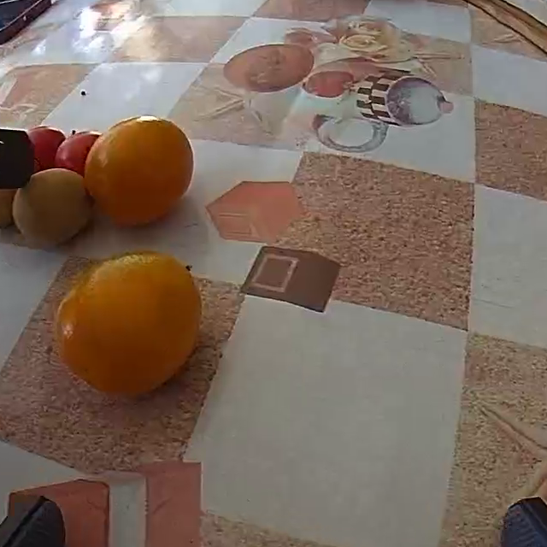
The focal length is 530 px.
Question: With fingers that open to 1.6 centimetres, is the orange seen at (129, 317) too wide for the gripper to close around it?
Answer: yes

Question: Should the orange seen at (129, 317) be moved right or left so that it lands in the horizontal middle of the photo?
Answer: right

